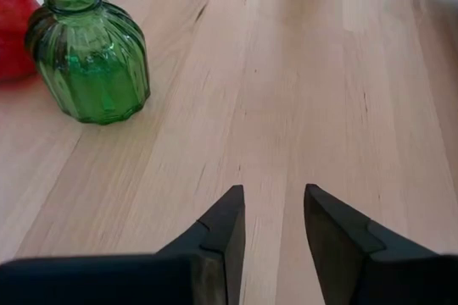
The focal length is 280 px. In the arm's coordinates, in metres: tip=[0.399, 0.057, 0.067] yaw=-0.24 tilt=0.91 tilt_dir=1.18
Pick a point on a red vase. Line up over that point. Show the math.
Red vase: pixel (0, 38)
Spot straight below the gripper: (242, 242)
Offset right in the picture: about -0.157 m
Offset up in the picture: about 0.107 m
Picture right, in the arm's axes = (cos(yaw), sin(yaw)) = (cos(-0.24), sin(-0.24)) = (0.971, -0.238)
Picture up, in the arm's axes = (-sin(yaw), cos(yaw)) = (0.238, 0.971)
Move = offset right * picture right + offset up * picture up = -0.157 * (0.971, -0.238) + 0.107 * (0.238, 0.971) = (-0.127, 0.141) m
Goal = tip + move = (0.399, 0.057) + (-0.127, 0.141) = (0.272, 0.198) m
Distance to move = sqrt((-0.127)^2 + 0.141^2) = 0.190 m
Already lined up (within 0.02 m)? 0.190 >= 0.02, so no
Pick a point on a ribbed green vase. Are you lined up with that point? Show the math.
Ribbed green vase: pixel (90, 63)
Spot straight below the gripper: (242, 242)
Offset right in the picture: about -0.095 m
Offset up in the picture: about 0.081 m
Picture right, in the arm's axes = (cos(yaw), sin(yaw)) = (cos(-0.24), sin(-0.24)) = (0.971, -0.238)
Picture up, in the arm's axes = (-sin(yaw), cos(yaw)) = (0.238, 0.971)
Move = offset right * picture right + offset up * picture up = -0.095 * (0.971, -0.238) + 0.081 * (0.238, 0.971) = (-0.073, 0.101) m
Goal = tip + move = (0.399, 0.057) + (-0.073, 0.101) = (0.326, 0.158) m
Distance to move = sqrt((-0.073)^2 + 0.101^2) = 0.125 m
Lined up (within 0.02 m)? 0.125 >= 0.02, so no
